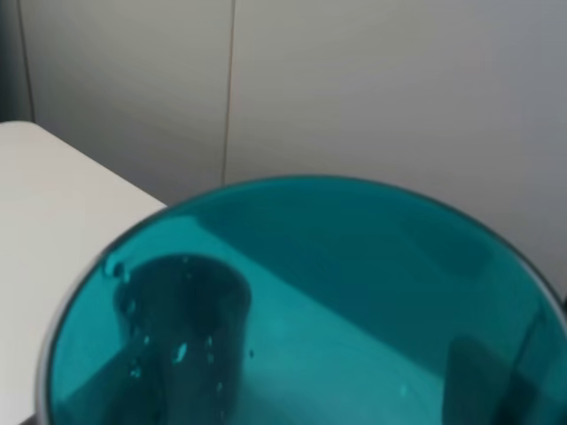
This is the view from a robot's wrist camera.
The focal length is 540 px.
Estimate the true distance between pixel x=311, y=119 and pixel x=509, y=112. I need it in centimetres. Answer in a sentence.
The straight-line distance between pixel x=311, y=119 and pixel x=509, y=112 is 18.8 cm.

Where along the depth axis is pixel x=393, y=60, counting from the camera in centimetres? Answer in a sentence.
Pixel x=393, y=60 has a depth from the camera of 48.2 cm.

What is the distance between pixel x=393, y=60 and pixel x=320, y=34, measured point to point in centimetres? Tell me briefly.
Straight-line distance, pixel x=393, y=60 to pixel x=320, y=34: 7.6 cm.

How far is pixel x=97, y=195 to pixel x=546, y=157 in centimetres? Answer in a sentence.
Taking depth into account, pixel x=97, y=195 and pixel x=546, y=157 are 41.2 cm apart.

